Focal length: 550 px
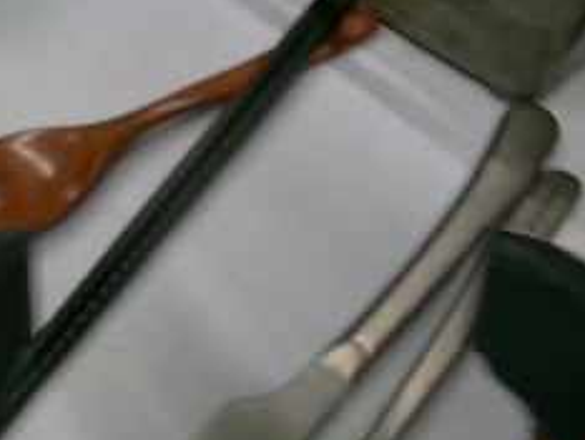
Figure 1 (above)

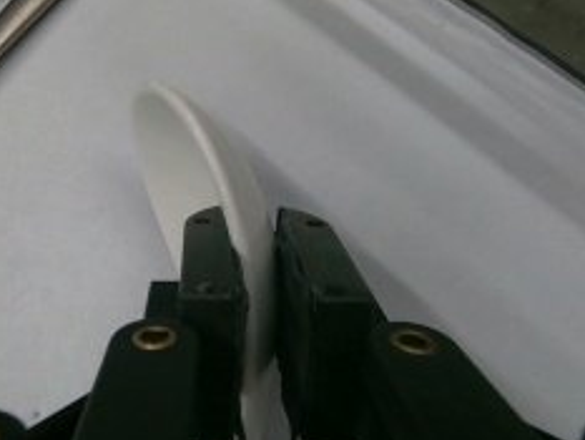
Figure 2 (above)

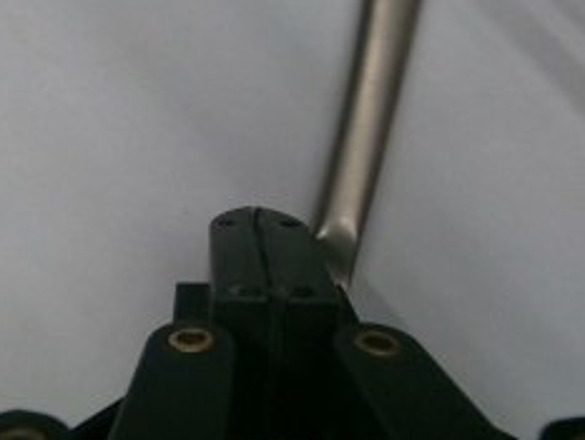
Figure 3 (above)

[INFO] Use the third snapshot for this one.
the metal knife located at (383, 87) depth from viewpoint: 5 inches.
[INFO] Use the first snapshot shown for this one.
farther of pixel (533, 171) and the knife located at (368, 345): Pixel (533, 171).
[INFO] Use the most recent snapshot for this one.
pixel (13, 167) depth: 4 inches.
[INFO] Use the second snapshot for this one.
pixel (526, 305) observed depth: 5 inches.
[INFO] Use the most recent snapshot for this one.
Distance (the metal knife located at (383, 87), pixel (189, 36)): 2 inches.
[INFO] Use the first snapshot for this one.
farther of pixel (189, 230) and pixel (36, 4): Pixel (36, 4).
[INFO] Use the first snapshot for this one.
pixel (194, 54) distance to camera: 8 inches.
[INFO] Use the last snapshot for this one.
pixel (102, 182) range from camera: 4 inches.
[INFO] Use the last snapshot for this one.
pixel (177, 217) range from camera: 4 inches.
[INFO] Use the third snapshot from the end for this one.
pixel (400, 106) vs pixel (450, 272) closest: Pixel (450, 272).
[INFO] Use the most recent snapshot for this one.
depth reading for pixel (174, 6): 5 inches.
